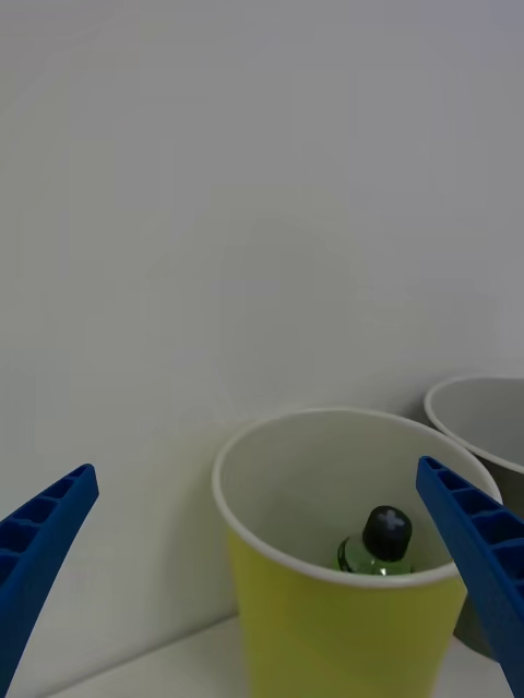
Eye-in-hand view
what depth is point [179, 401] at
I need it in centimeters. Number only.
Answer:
35.9
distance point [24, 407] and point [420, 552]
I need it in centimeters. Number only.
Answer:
33.8
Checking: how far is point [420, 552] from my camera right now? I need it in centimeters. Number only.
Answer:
36.3
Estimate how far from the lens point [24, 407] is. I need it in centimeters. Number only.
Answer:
30.7
